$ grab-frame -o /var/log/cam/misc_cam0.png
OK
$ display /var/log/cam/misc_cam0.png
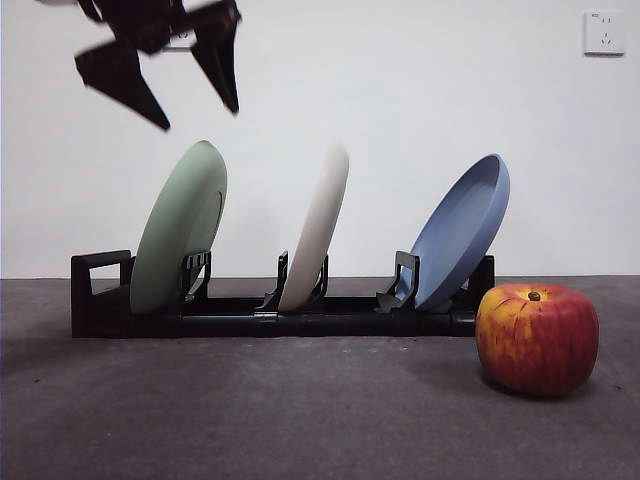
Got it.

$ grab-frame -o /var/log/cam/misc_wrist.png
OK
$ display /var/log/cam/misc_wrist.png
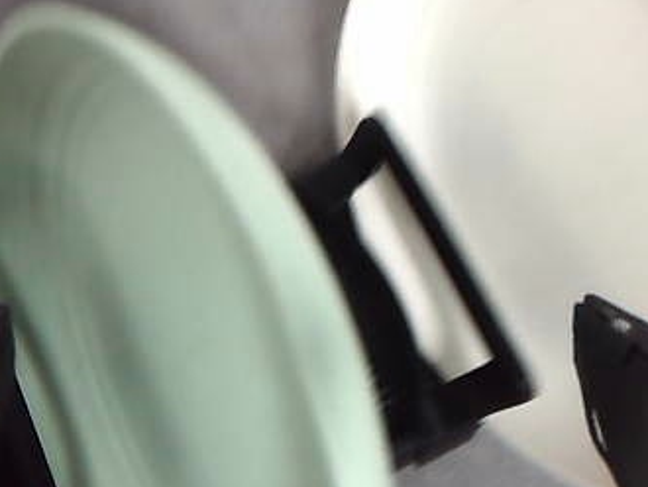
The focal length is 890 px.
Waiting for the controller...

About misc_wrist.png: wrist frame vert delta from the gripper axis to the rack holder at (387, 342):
Down 4.4 inches.
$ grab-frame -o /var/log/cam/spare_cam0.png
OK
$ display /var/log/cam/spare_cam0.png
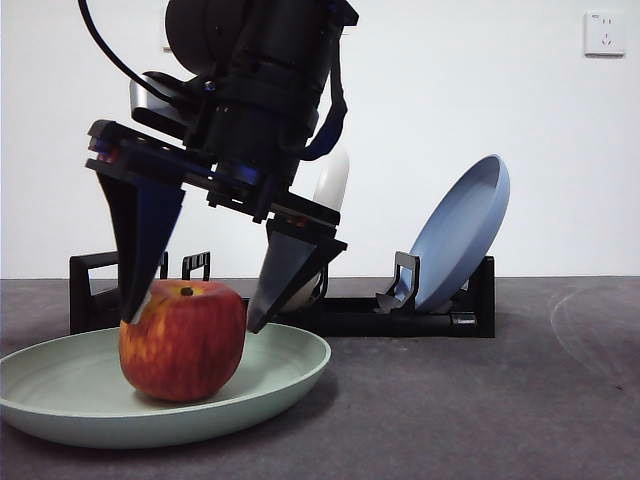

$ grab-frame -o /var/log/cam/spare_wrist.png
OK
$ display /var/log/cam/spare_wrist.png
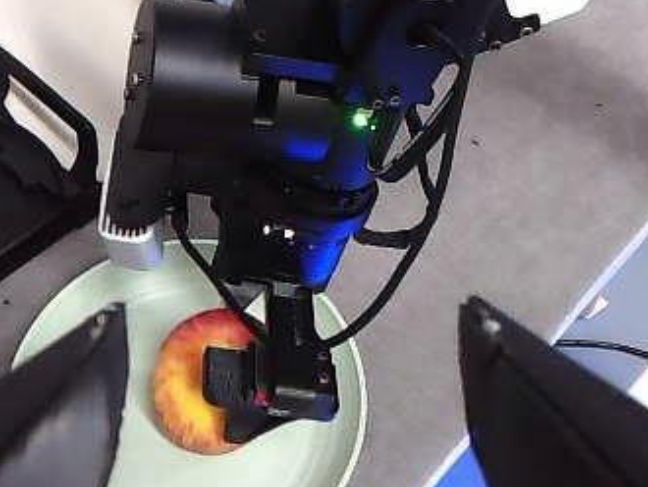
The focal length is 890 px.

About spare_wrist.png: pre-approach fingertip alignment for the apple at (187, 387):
Left 2.2 inches; down 8.2 inches.
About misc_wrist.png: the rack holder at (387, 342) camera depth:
13.1 inches.
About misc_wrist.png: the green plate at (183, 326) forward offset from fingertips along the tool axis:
3.7 inches.
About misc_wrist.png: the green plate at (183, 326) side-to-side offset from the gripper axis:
Left 1.2 inches.
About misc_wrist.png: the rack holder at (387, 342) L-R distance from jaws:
Right 1.4 inches.
